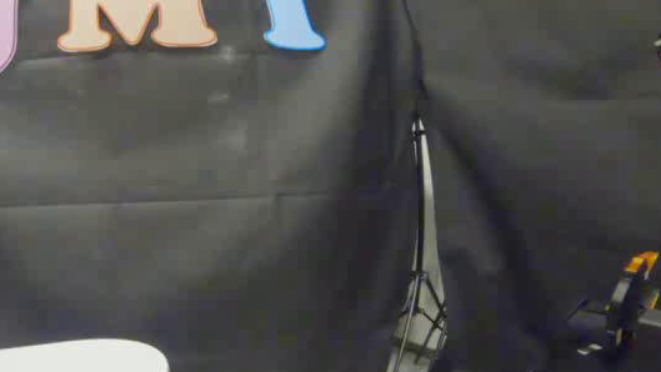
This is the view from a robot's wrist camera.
The actual distance between point column 350, row 348 and point column 293, row 174 is close to 55.4 centimetres.
In this image, the depth of point column 350, row 97 is roughly 99.0 centimetres.
The distance from point column 477, row 239 to point column 211, row 29 is 92.0 centimetres.
By my estimate, point column 211, row 29 is 88.5 centimetres from the camera.
